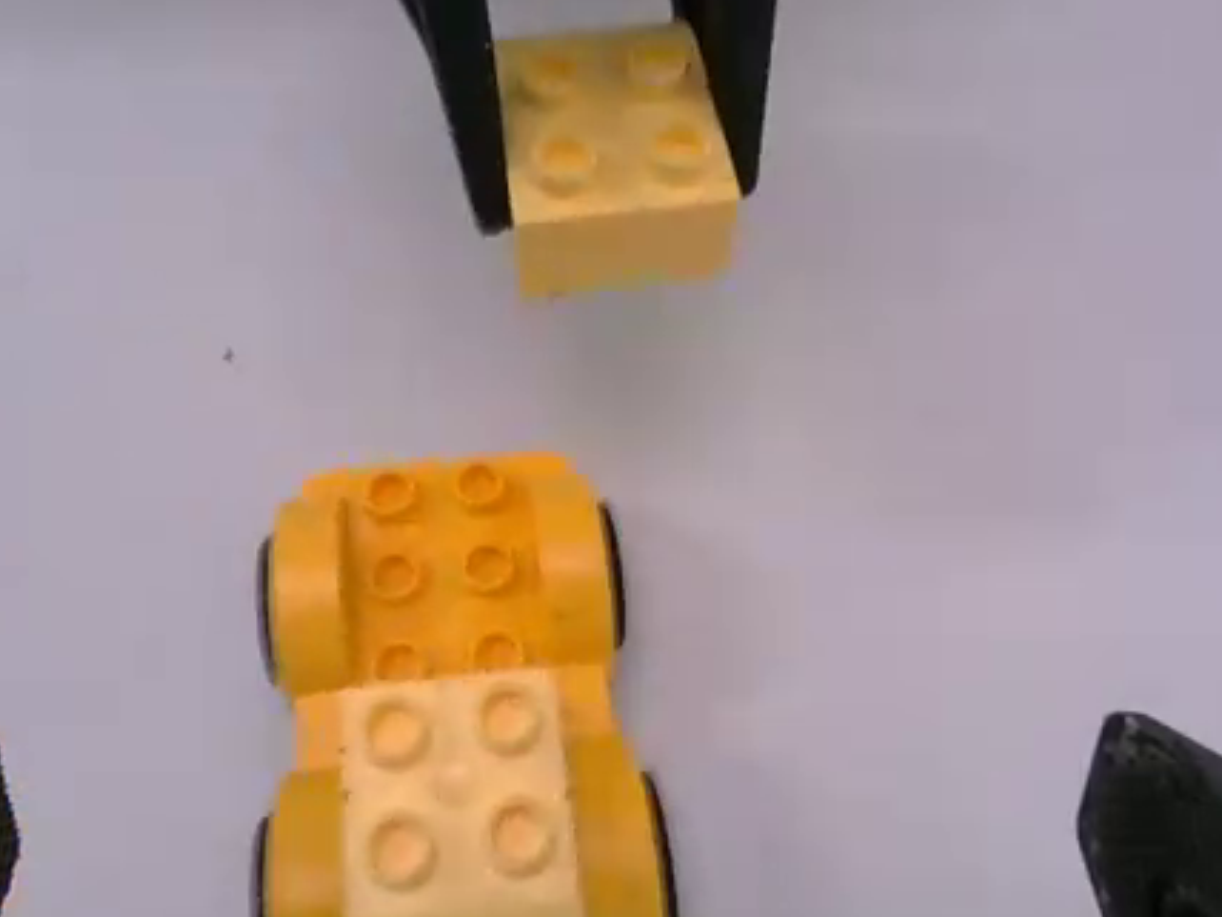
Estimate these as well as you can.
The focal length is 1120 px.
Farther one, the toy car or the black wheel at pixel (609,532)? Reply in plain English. It would be the black wheel.
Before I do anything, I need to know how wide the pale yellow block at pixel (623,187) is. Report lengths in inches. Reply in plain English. Maybe 1.2 inches.
